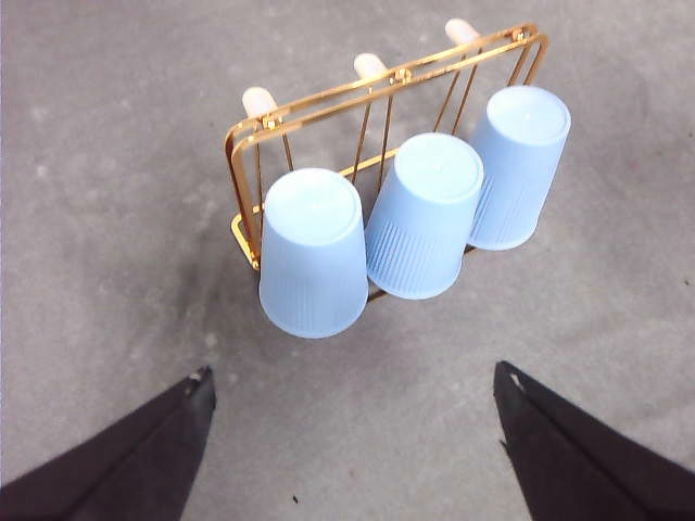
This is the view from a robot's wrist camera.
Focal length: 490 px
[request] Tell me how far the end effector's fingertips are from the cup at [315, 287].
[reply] 17.1cm
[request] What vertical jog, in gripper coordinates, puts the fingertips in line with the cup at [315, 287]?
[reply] down by 4.6cm
